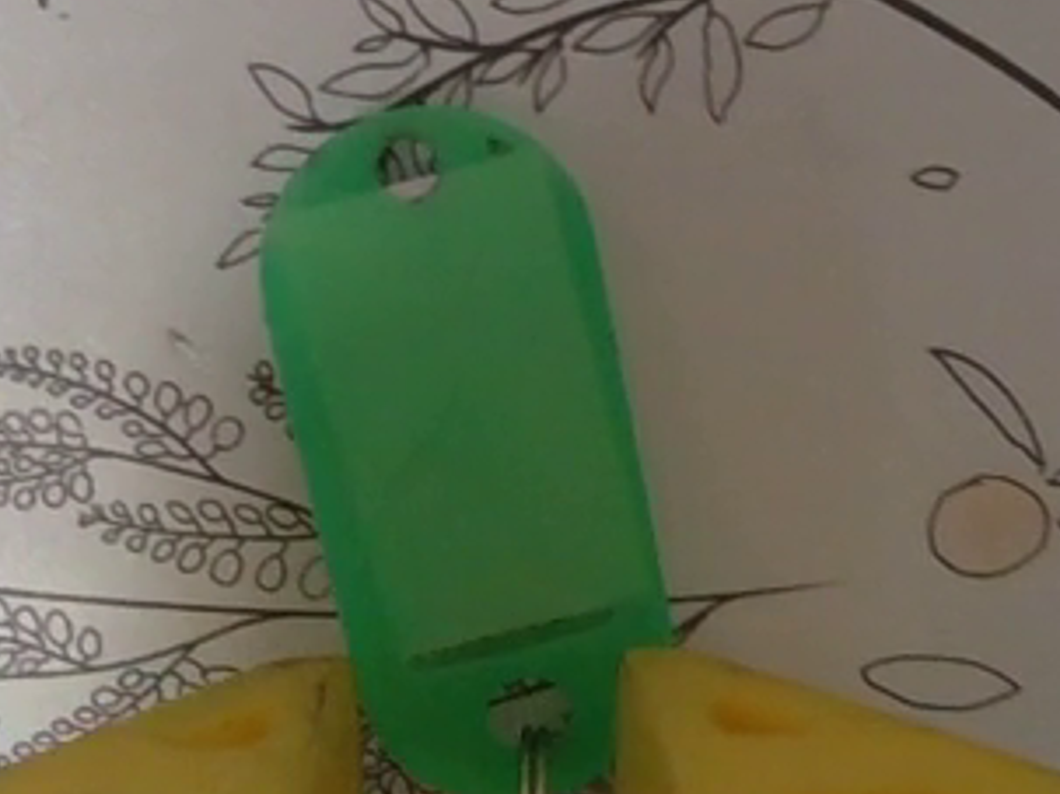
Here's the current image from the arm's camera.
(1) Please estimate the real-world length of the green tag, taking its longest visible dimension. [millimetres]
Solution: 43 mm
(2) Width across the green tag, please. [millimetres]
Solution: 22 mm
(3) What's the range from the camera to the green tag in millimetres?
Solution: 90 mm
